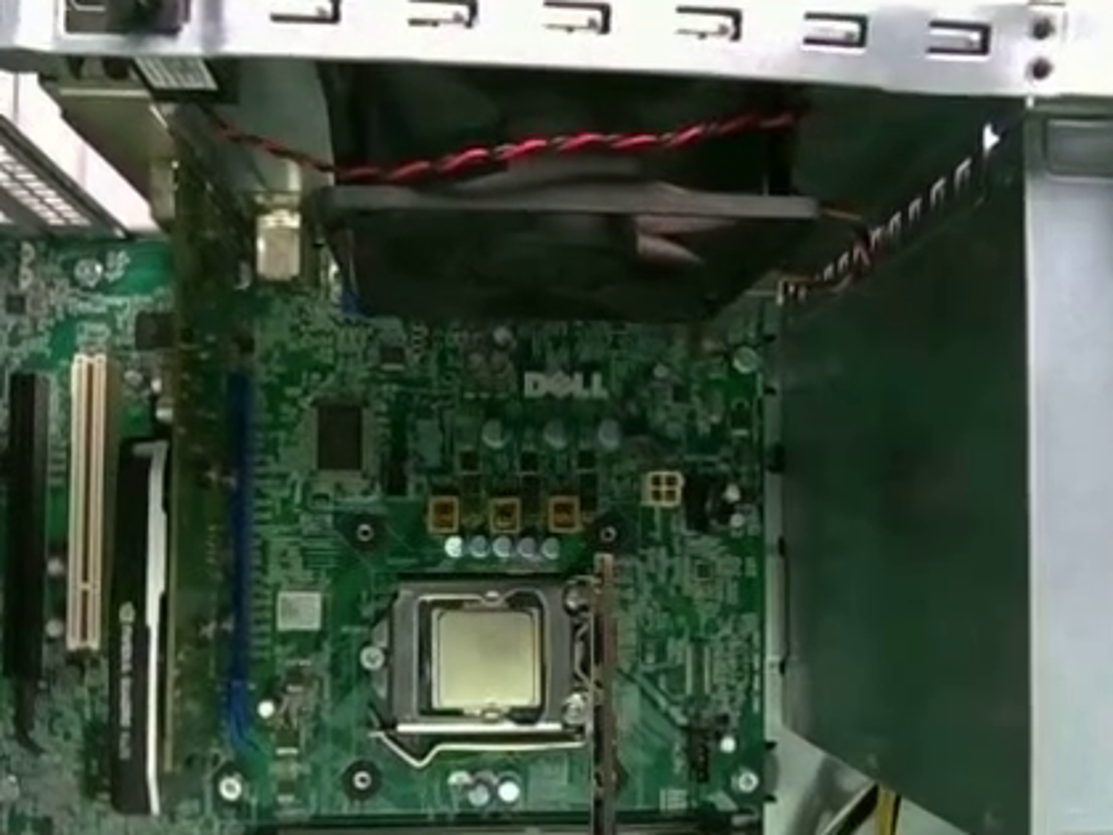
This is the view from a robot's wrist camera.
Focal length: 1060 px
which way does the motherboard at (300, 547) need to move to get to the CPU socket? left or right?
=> right
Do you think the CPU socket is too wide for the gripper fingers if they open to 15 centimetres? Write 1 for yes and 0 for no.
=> 0
